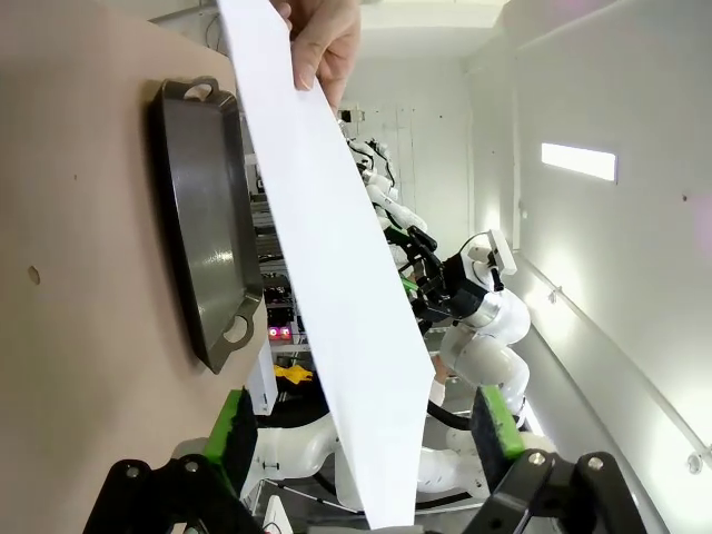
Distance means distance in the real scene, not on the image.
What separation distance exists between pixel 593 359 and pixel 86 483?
3.009m

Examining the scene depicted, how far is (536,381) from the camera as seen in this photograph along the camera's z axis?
135.92 inches

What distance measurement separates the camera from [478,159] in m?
4.530

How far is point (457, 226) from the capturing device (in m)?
4.990

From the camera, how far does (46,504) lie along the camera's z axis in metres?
0.196

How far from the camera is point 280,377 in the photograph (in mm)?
2502

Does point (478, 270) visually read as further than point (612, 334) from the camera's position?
No

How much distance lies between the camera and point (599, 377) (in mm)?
2422

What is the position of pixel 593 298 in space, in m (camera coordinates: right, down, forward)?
(1.700, 0.206, 2.507)

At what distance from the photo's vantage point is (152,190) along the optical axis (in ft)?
1.387

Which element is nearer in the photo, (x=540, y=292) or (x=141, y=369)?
(x=141, y=369)

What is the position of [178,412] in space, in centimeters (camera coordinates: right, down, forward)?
(-21.7, 17.6, 44.2)

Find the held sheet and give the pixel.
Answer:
(334, 279)

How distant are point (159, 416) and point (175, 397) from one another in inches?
1.79

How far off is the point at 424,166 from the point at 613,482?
195.78 inches

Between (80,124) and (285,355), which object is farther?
(285,355)

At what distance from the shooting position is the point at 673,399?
1.631 metres

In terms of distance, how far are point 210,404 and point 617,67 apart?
8.636ft
